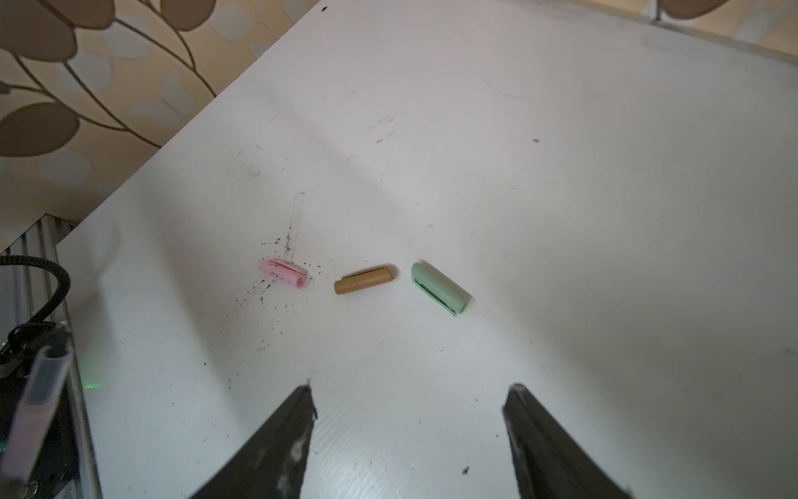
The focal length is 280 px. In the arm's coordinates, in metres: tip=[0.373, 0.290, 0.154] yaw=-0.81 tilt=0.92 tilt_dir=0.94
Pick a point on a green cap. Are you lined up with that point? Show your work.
Green cap: pixel (444, 292)
Where the gripper would land if it went straight down: (446, 388)
Offset right in the picture ≈ 0.005 m
Offset up in the picture ≈ 0.070 m
Picture right, in the arm's axes = (cos(yaw), sin(yaw)) = (cos(-0.81), sin(-0.81)) = (0.689, -0.724)
Picture up, in the arm's axes = (-sin(yaw), cos(yaw)) = (0.724, 0.689)
Move = offset right × picture right + offset up × picture up = 0.005 × (0.689, -0.724) + 0.070 × (0.724, 0.689) = (0.054, 0.045) m
Target = tip + move = (0.373, 0.290) + (0.054, 0.045) = (0.427, 0.335) m
Distance to move = √(0.054² + 0.045²) = 0.070 m
Lined up (within 0.02 m)? 0.070 ≥ 0.02, so no
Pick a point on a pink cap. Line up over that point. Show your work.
Pink cap: pixel (284, 271)
Where the gripper would land if it went straight down: (446, 388)
Offset right in the picture ≈ -0.161 m
Offset up in the picture ≈ 0.102 m
Picture right, in the arm's axes = (cos(yaw), sin(yaw)) = (cos(-0.81), sin(-0.81)) = (0.689, -0.724)
Picture up, in the arm's axes = (-sin(yaw), cos(yaw)) = (0.724, 0.689)
Move = offset right × picture right + offset up × picture up = -0.161 × (0.689, -0.724) + 0.102 × (0.724, 0.689) = (-0.037, 0.187) m
Target = tip + move = (0.373, 0.290) + (-0.037, 0.187) = (0.336, 0.477) m
Distance to move = √((-0.037)² + 0.187²) = 0.191 m
Lined up before moving (within 0.02 m)? 0.191 ≥ 0.02, so no
